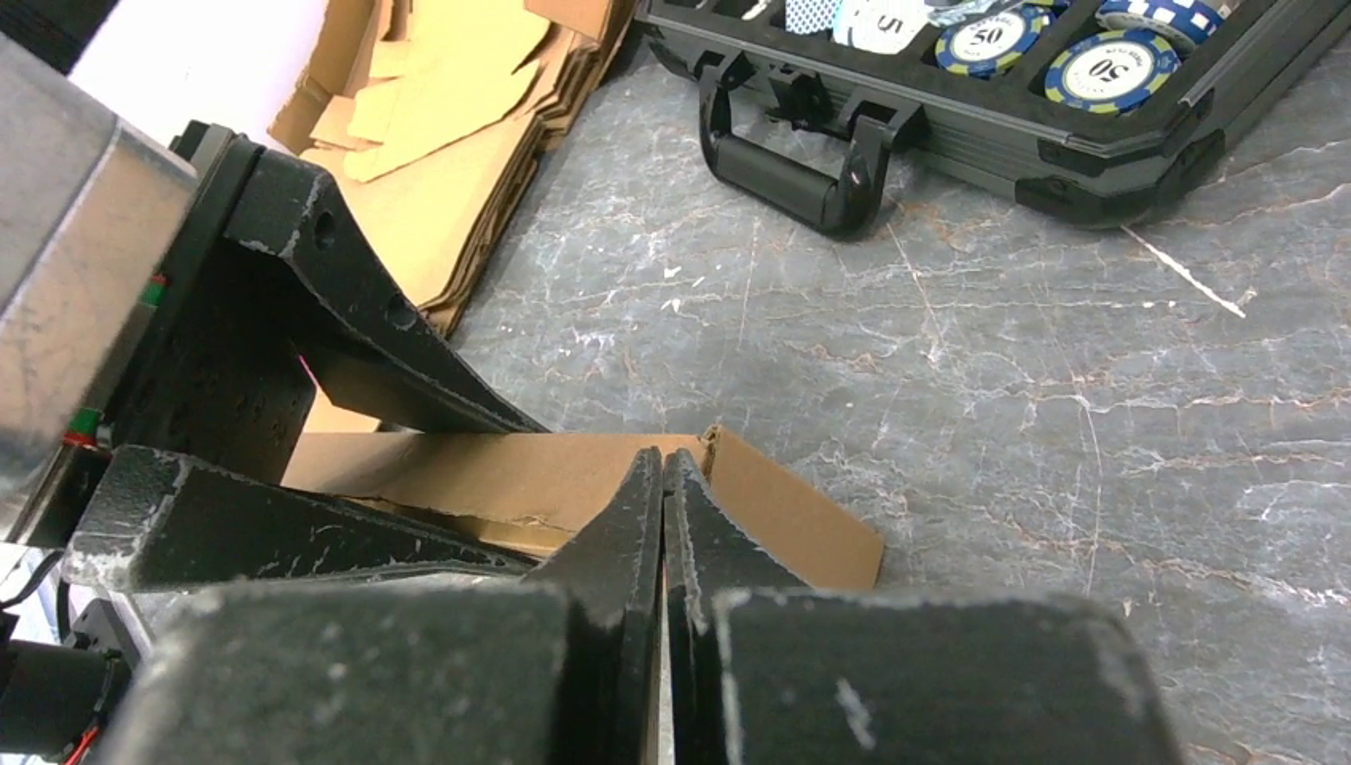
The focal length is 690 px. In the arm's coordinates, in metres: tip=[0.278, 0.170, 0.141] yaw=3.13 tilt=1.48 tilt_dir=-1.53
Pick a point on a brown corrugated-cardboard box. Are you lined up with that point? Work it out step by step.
Brown corrugated-cardboard box: at (518, 486)
Going straight down, the gripper lands at: (851, 613)
Offset right in the image: about -0.043 m
Offset up in the image: about 0.005 m
Image right, in the arm's axes = (cos(yaw), sin(yaw)) = (cos(3.13), sin(3.13)) = (-1.000, 0.012)
Image up, in the arm's axes = (-sin(yaw), cos(yaw)) = (-0.012, -1.000)
Move = offset right * image right + offset up * image up = -0.043 * (-1.000, 0.012) + 0.005 * (-0.012, -1.000) = (0.043, -0.006) m
Target = tip + move = (0.278, 0.170) + (0.043, -0.006) = (0.321, 0.164) m
Length of the move = sqrt(0.043^2 + (-0.006)^2) = 0.043 m
Lined up (within 0.02 m)? 0.043 >= 0.02, so no
